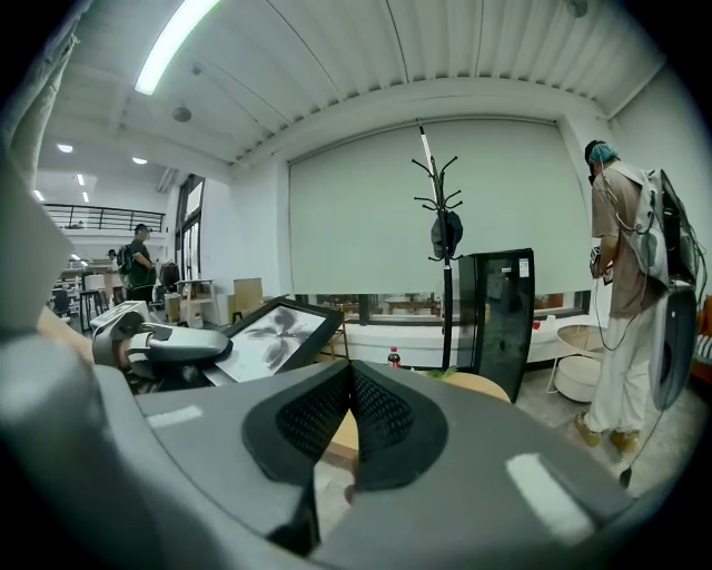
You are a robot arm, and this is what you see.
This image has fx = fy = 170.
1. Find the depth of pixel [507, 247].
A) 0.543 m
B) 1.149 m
B
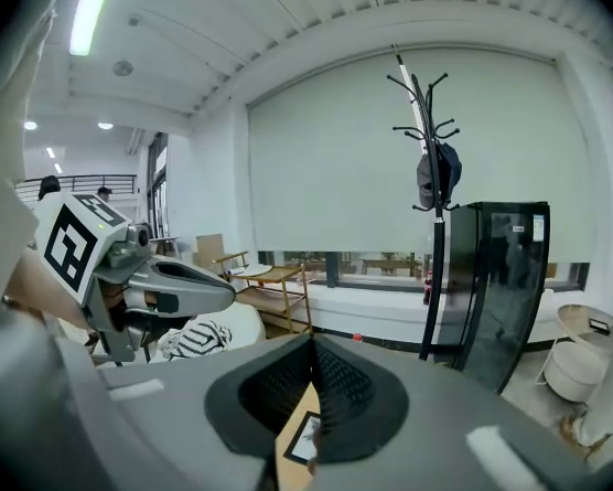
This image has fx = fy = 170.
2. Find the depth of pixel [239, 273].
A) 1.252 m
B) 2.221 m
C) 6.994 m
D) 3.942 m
A
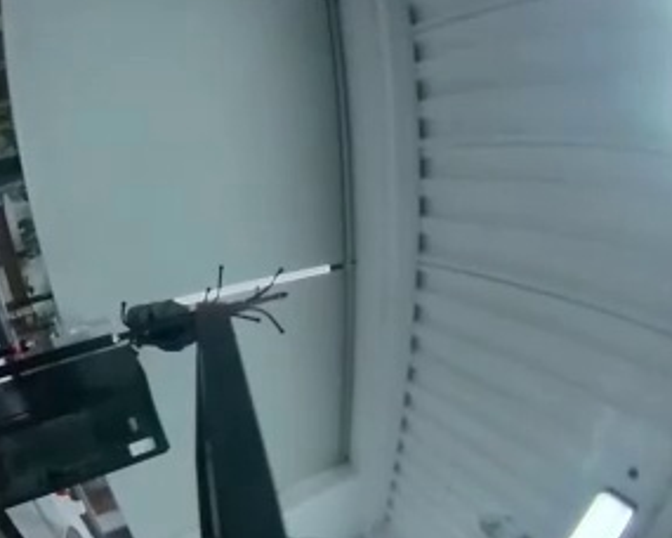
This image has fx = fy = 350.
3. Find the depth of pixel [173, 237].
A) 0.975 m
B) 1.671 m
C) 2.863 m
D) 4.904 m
B
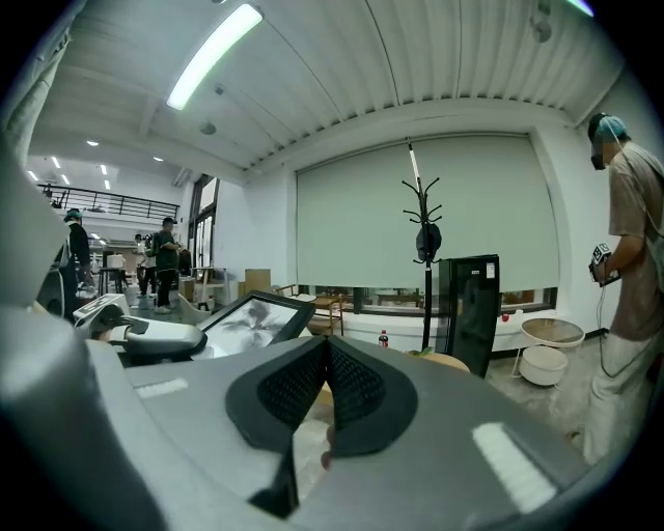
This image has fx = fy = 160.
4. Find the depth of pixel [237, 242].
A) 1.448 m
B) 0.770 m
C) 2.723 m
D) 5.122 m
C
